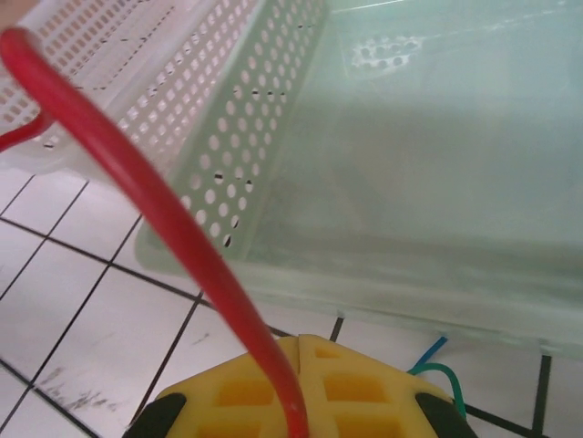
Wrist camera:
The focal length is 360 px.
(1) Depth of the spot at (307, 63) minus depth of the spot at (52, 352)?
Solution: roughly 61 millimetres
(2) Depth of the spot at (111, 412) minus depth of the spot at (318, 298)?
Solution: roughly 94 millimetres
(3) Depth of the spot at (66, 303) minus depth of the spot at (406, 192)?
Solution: roughly 55 millimetres
